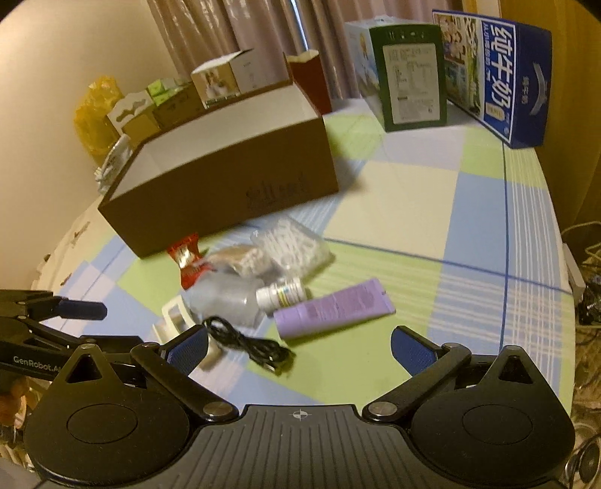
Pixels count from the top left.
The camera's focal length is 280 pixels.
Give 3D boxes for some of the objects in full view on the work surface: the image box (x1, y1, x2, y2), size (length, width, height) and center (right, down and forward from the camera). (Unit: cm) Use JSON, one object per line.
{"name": "black coiled cable", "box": [202, 316, 293, 374], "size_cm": [10.0, 2.4, 2.0], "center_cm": [-5.4, 9.7, 25.9]}
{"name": "purple tube", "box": [273, 278, 396, 339], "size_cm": [10.8, 3.7, 2.7], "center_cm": [3.2, 6.2, 25.6]}
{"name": "clear plastic bottle", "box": [185, 271, 264, 327], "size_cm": [8.5, 4.9, 3.2], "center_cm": [-8.0, 6.0, 29.4]}
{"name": "clear plastic bag", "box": [205, 244, 273, 278], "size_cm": [7.7, 3.6, 3.8], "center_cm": [-6.7, 2.3, 32.0]}

